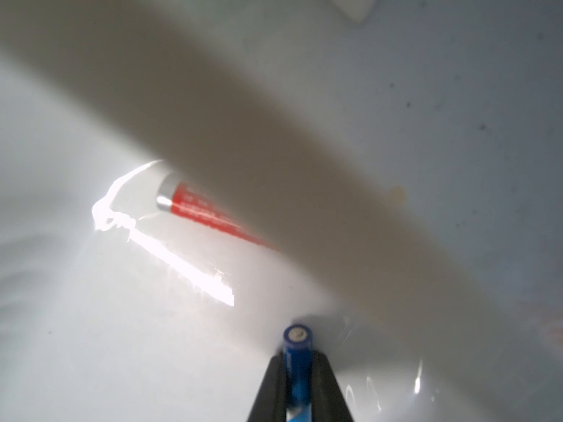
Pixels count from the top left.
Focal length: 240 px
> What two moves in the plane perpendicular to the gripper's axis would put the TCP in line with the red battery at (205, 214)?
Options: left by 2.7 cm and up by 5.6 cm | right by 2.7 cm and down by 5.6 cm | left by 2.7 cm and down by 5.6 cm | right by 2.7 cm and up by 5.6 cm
left by 2.7 cm and up by 5.6 cm
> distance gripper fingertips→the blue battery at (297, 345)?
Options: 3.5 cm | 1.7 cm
1.7 cm
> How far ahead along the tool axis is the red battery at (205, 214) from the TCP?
0.6 cm
